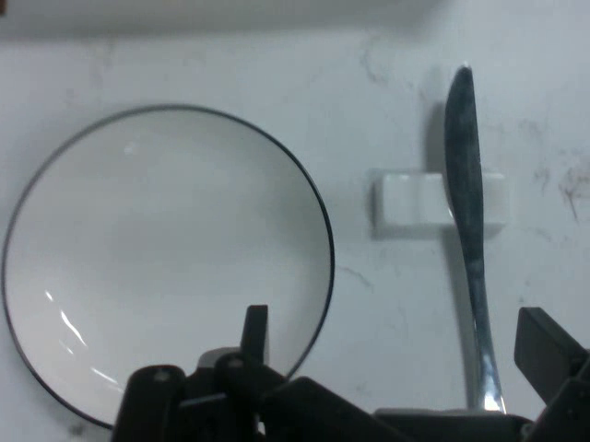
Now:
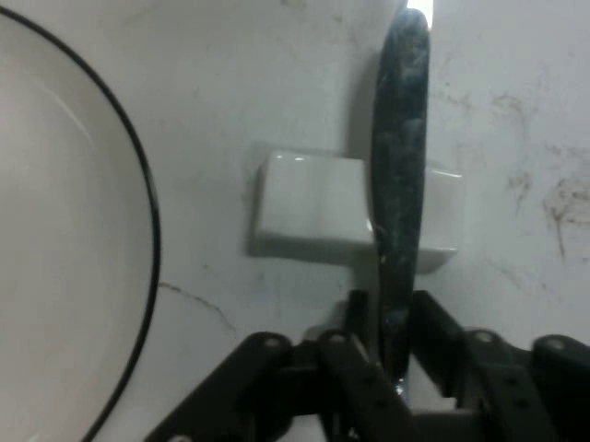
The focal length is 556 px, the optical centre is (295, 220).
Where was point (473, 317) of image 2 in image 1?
[521, 264]
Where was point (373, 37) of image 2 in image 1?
[435, 93]
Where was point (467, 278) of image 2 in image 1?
[515, 239]
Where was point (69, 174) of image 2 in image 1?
[261, 202]
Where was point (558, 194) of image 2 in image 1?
[568, 179]
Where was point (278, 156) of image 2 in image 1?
[388, 177]
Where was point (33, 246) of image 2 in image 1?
[247, 247]
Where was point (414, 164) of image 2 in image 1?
[474, 172]
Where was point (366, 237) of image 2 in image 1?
[448, 220]
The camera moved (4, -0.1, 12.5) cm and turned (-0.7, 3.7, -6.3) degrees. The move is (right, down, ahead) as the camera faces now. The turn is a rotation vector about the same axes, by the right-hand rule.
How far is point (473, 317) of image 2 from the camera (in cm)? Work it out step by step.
Same point in image 1: (521, 264)
Lens distortion: small
With the camera's turn undone = (521, 264) rotated by (0.7, -3.7, 6.3) degrees = (474, 278)
Shift in y = 278 - 317 = -39 px
Pixels from centre = 278 - 220 = 58 px
Depth = (focal length × move down - pixels from centre × move ahead) / shift = (556 × (-0.1) - 58 × 12.5) / (-39) = (-55.6 - 725) / (-39) = -780.6 / (-39) = 20.0 cm
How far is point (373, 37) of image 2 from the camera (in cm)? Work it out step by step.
Same point in image 1: (435, 93)
Lens distortion: small
With the camera's turn undone = (435, 93) rotated by (0.7, -3.7, 6.3) degrees = (411, 102)
Shift in y = 102 - 37 = 65 px
Pixels from centre = 102 - 220 = -118 px
Depth = (focal length × move down - pixels from centre × move ahead) / shift = (556 × (-0.1) - (-118) × 12.5) / 65 = (-55.6 - (-1475)) / 65 = 1419.4 / 65 = 21.8 cm
